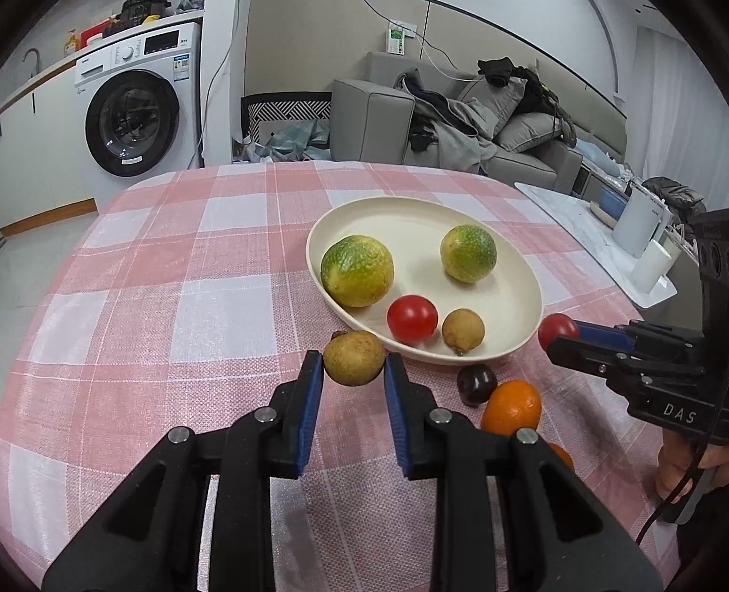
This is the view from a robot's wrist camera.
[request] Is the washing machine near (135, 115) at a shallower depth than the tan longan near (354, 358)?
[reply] No
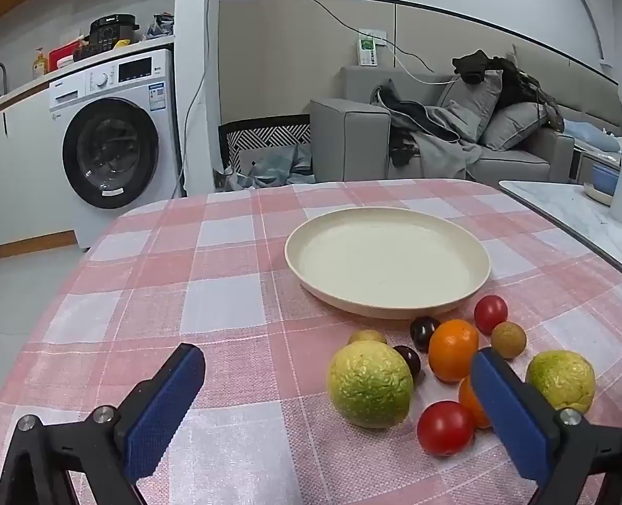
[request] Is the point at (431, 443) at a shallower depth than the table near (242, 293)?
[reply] Yes
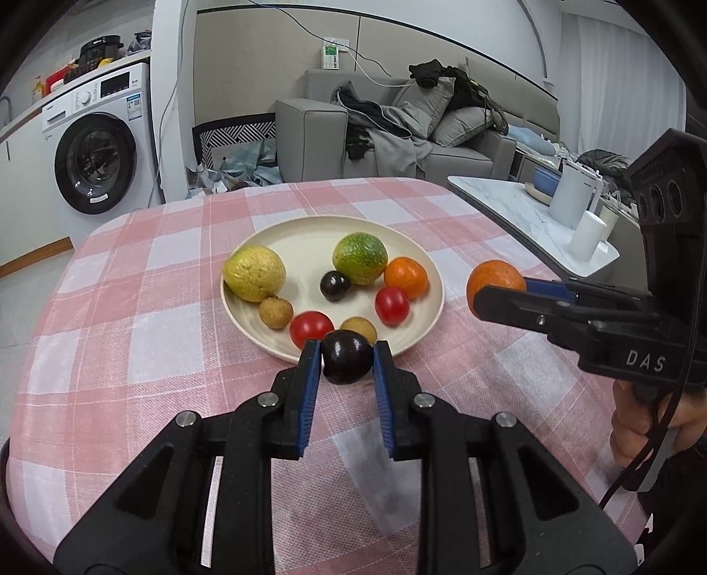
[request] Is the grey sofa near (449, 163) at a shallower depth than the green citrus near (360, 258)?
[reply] No
